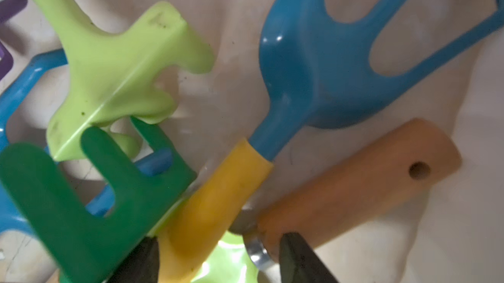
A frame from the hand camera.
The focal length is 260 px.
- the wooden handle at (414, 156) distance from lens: 9.6 centimetres
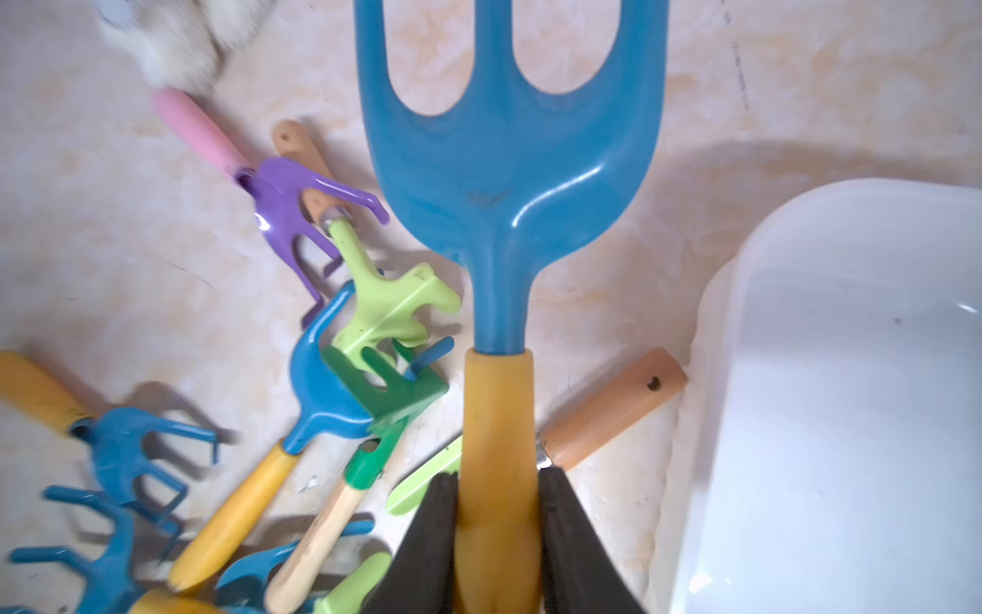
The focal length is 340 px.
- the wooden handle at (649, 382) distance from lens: 17.5 centimetres
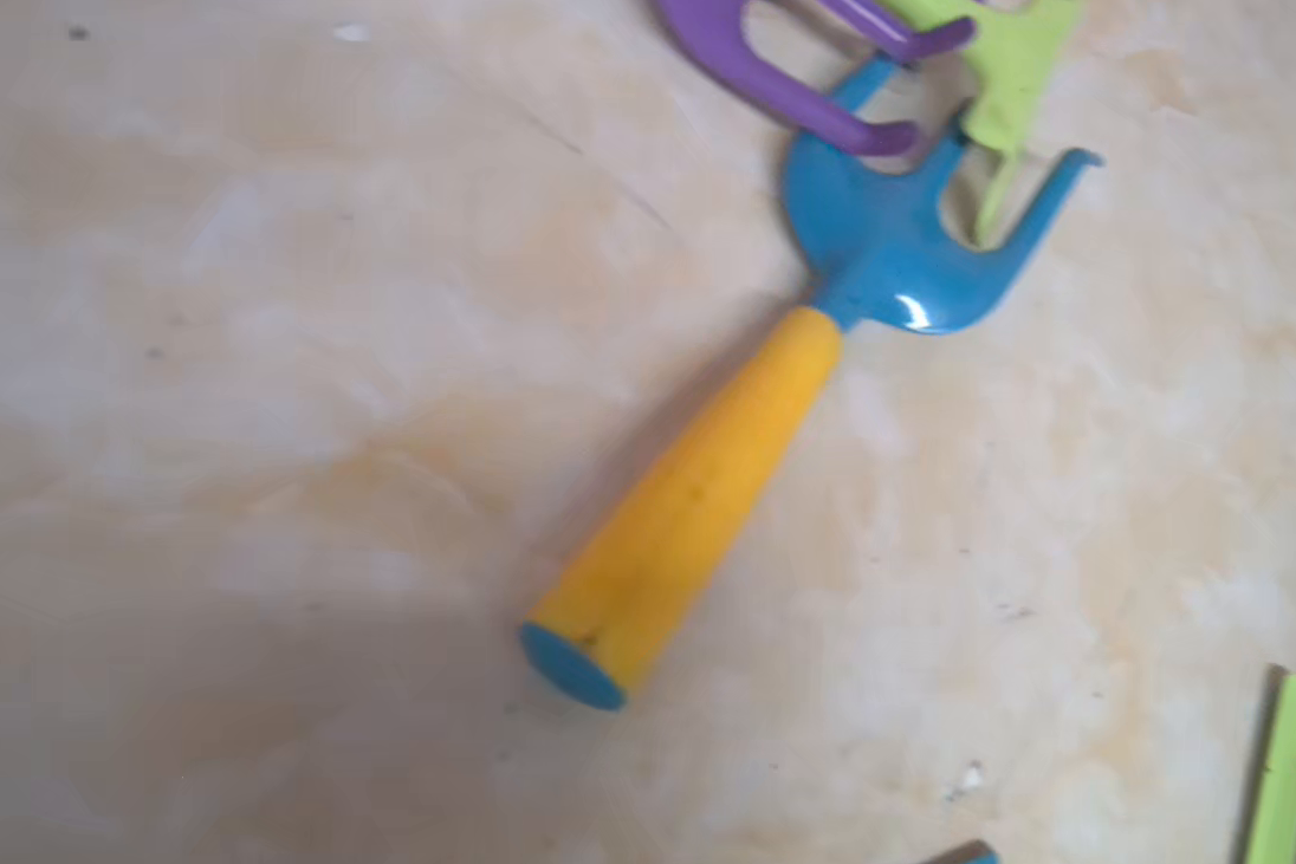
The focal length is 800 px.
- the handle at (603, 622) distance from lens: 15.0 centimetres
